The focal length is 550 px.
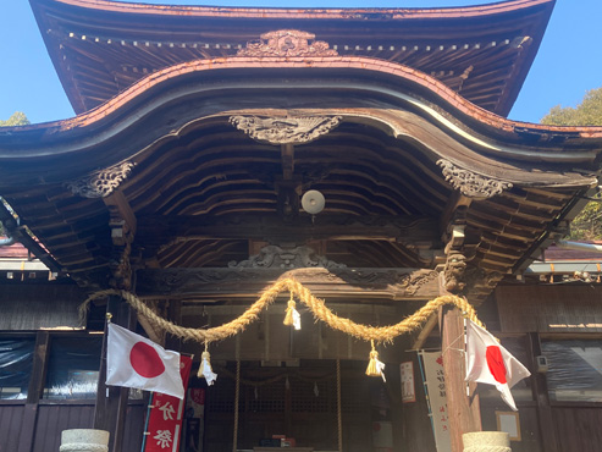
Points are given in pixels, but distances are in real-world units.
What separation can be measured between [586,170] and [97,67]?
8.43 metres

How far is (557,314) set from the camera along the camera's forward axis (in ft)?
31.5

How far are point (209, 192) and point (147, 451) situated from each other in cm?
397

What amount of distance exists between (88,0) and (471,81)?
7.05 metres

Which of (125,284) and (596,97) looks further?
(596,97)

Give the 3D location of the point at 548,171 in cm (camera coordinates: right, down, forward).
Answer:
(276, -61, 622)

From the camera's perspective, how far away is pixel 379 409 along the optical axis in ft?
35.8

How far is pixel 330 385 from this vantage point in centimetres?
1091

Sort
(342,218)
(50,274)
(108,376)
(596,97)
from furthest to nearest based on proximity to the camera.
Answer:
(596,97) → (50,274) → (342,218) → (108,376)

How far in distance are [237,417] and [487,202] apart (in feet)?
19.9

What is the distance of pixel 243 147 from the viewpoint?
7.00 meters

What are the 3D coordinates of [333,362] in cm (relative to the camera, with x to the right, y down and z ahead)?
(64, 266, 1081)

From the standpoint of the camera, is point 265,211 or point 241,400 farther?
point 241,400

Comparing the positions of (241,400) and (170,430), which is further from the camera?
(241,400)

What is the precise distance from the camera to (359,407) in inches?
437

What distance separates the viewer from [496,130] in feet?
20.2

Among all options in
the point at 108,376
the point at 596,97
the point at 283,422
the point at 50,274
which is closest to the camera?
the point at 108,376

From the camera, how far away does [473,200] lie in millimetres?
6609

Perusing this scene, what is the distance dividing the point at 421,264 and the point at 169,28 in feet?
19.5

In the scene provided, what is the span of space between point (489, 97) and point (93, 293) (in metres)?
8.18

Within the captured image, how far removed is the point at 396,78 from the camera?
6.37 meters

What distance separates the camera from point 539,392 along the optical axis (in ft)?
30.0

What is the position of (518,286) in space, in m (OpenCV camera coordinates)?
(3.77, 1.05, 9.67)
